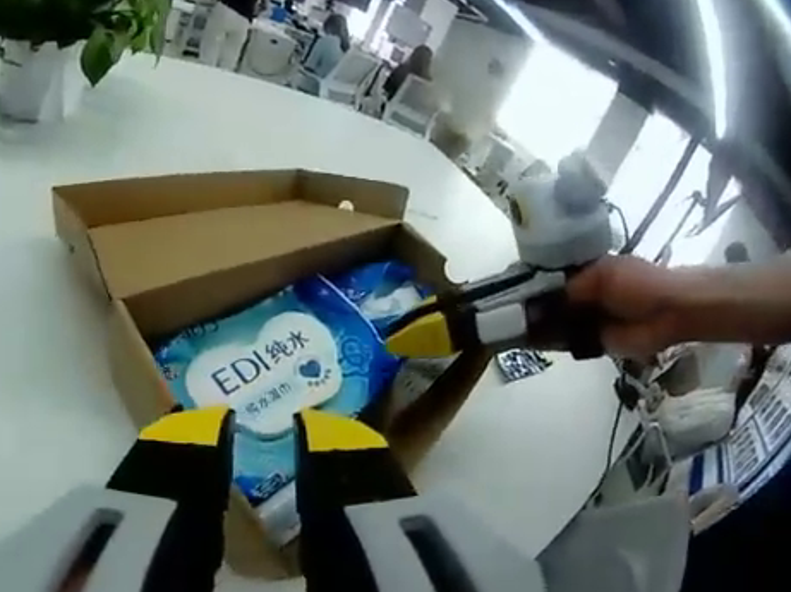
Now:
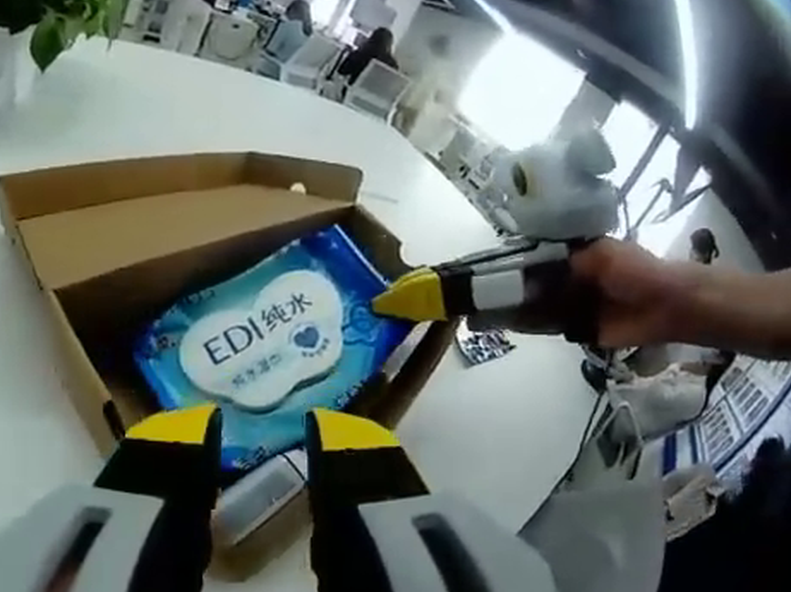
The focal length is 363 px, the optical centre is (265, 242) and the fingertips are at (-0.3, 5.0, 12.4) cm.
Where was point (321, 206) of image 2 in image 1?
[370, 224]
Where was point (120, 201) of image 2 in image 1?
[182, 214]
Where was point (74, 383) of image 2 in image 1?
[130, 389]
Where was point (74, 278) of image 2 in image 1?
[142, 288]
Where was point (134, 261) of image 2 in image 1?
[199, 273]
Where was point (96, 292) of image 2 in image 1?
[160, 302]
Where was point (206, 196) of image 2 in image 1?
[260, 211]
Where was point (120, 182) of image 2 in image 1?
[181, 196]
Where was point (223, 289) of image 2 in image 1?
[281, 302]
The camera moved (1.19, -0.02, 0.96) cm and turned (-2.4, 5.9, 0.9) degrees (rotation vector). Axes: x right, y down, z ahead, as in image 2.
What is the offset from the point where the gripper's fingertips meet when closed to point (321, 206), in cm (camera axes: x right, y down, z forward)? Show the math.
Match in image 1: (370, 224)
Lens distortion: small
With the camera's turn undone = (370, 224) rotated by (2.4, -5.9, -0.9) degrees = (330, 208)
Shift in x = 330 - 321 = 9 px, too small to triangulate
Estimated depth ≈ 32.9 cm
Right of the camera = (x - centre x) · depth / focal length = (321 - 265) · 32.9 / 363 = 5.1 cm
Down from the camera = (y - centre y) · depth / focal length = (206 - 242) · 32.9 / 363 = -3.3 cm
From the fingertips = (right, down, depth) - fingertips = (5.1, -3.3, 32.9) - (-0.3, 5.0, 12.4) = (5.4, -8.3, 20.5) cm
Between the fingers? no
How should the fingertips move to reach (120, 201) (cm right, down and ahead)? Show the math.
Match in image 1: (182, 214)
Lens distortion: too large to triangulate
Estimated depth ≈ 31.8 cm
Right of the camera ≈ -13.4 cm
Down from the camera ≈ -3.8 cm
From the fingertips = (right, down, depth) - fingertips = (-13.4, -3.8, 31.8) - (-0.3, 5.0, 12.4) = (-13.1, -8.8, 19.4) cm
Between the fingers? no
